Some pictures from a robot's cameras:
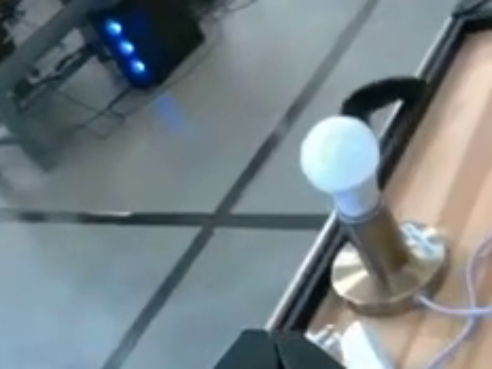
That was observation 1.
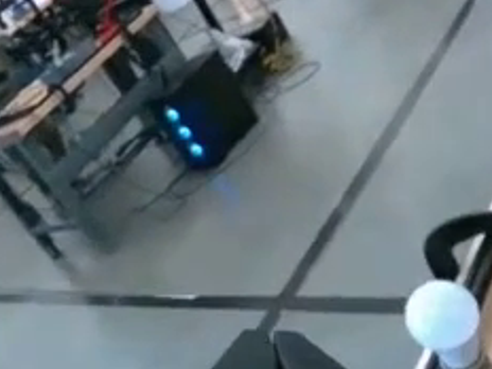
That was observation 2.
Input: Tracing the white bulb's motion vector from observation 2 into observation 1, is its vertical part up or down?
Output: up
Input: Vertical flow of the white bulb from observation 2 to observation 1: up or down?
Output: up
